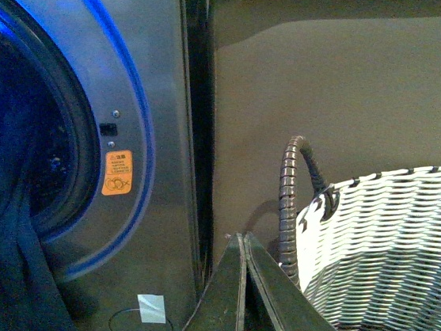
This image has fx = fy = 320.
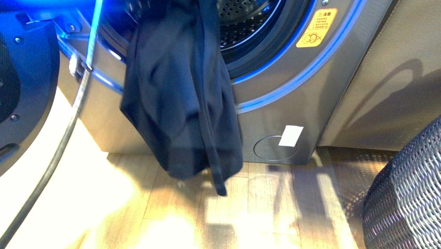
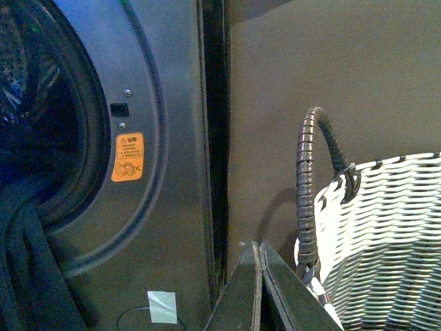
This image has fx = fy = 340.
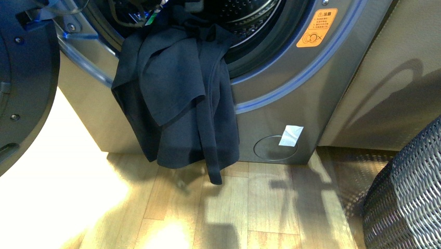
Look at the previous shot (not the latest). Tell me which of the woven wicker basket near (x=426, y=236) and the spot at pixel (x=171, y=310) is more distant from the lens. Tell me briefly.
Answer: Looks like the spot at pixel (x=171, y=310).
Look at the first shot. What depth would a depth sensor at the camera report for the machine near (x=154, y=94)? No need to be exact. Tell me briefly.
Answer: Somewhere near 320 mm.
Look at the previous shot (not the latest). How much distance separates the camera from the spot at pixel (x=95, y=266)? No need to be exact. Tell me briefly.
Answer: Around 473 mm.
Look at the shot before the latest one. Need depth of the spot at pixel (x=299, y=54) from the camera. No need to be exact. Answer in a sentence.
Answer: It's 338 mm away.
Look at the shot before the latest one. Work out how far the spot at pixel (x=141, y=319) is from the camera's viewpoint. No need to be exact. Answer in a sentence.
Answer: The spot at pixel (x=141, y=319) sits about 529 mm away.
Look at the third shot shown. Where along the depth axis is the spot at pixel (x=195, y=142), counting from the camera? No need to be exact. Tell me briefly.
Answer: Somewhere near 374 mm.
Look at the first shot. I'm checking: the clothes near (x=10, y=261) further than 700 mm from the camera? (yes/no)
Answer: No
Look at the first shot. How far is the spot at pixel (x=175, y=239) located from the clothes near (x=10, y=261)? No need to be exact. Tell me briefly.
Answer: Roughly 242 mm in a straight line.
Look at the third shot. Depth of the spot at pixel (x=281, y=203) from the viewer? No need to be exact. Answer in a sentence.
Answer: Its depth is about 433 mm.
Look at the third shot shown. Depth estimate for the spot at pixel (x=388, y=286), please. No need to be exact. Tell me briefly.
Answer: Close to 457 mm.
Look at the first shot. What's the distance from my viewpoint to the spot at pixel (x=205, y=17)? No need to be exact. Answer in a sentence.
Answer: The depth is 317 mm.
